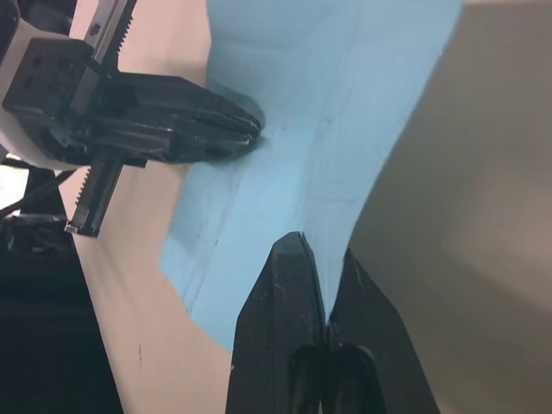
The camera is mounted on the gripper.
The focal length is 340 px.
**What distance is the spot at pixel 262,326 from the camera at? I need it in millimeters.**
63 millimeters

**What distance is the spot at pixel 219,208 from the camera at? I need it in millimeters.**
150 millimeters

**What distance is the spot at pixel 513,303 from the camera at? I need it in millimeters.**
78 millimeters

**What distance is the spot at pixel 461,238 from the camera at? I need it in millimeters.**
86 millimeters

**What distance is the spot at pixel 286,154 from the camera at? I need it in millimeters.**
127 millimeters

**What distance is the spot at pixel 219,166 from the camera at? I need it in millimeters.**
155 millimeters

